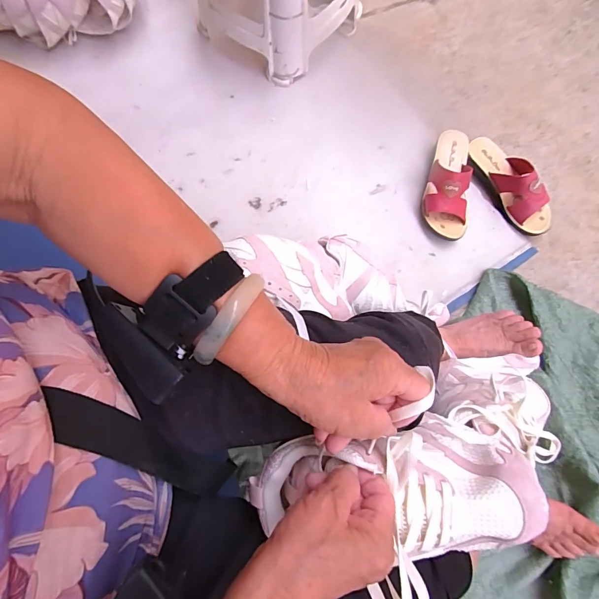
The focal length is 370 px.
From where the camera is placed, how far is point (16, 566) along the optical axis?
194 millimetres

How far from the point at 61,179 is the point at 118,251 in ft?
0.146

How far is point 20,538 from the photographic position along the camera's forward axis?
19.3 centimetres

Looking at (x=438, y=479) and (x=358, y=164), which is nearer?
(x=438, y=479)

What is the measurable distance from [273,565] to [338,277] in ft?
1.274

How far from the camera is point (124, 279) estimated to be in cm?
21.3

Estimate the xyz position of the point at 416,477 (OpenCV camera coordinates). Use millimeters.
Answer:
(90, 136, 286)

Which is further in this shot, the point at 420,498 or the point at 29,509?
the point at 420,498

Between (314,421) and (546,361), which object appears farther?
(546,361)

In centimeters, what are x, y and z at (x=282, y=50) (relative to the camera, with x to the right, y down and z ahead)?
(-3.5, -50.5, 75.9)

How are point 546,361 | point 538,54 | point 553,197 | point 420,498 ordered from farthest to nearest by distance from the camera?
point 538,54
point 553,197
point 546,361
point 420,498

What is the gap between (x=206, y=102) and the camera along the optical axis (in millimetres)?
820

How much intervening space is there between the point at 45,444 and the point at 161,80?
0.875m

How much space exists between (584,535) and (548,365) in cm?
26.0

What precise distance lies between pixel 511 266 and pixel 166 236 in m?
0.728

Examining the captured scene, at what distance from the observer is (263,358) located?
0.719 feet

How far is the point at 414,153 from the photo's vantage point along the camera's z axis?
767 millimetres

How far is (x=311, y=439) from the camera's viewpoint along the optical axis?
31.8 centimetres

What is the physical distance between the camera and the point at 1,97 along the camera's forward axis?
0.556 feet

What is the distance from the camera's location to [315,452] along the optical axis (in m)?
0.313

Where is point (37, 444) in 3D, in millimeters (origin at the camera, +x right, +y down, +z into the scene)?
(-140, 77, 199)

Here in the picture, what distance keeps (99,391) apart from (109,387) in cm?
1.2

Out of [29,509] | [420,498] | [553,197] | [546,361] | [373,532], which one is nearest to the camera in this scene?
[29,509]
